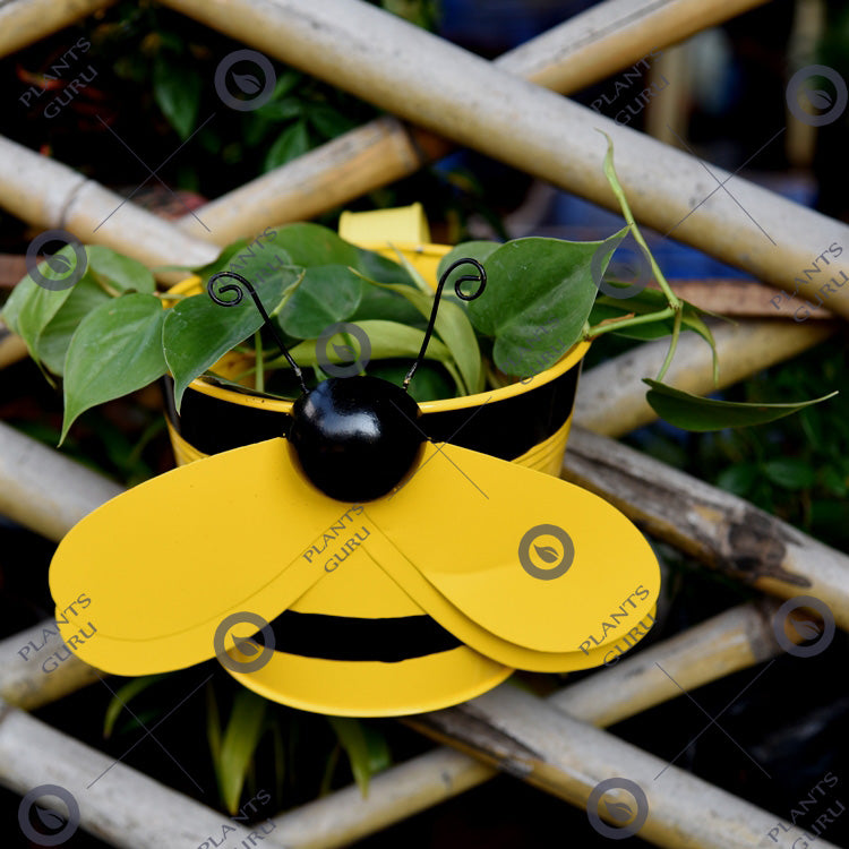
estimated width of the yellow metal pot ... 15.6 cm.
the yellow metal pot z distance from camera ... 51.8 cm.
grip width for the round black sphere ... 4.9 cm.
